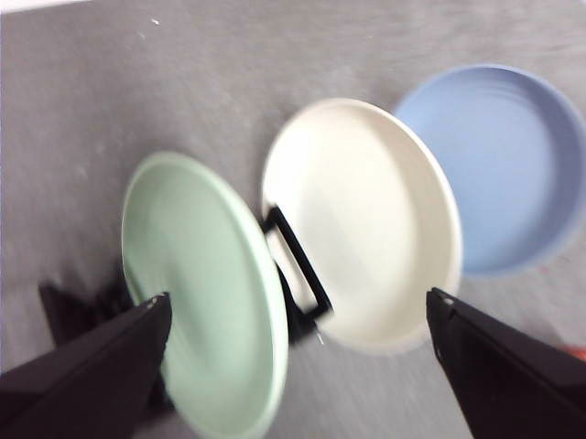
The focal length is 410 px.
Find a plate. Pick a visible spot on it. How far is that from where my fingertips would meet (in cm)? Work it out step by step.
Where the fingertips would meet: pixel (303, 319), depth ~ 12.3 cm
Plate: pixel (504, 133), depth ~ 38.7 cm
Ahead = object depth - fingertip depth = 38.7 - 12.3 = 26.4 cm
Right of the fingertips ~ 18.8 cm
Down from the fingertips ~ -11.0 cm
Straight-line distance = sqrt(ahead**2 + right**2 + down**2) = sqrt(26.4**2 + 18.8**2 + (-11.0)**2) = 34.2 cm
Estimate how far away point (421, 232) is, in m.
0.301
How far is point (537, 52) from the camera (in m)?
0.666
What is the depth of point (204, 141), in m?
0.477
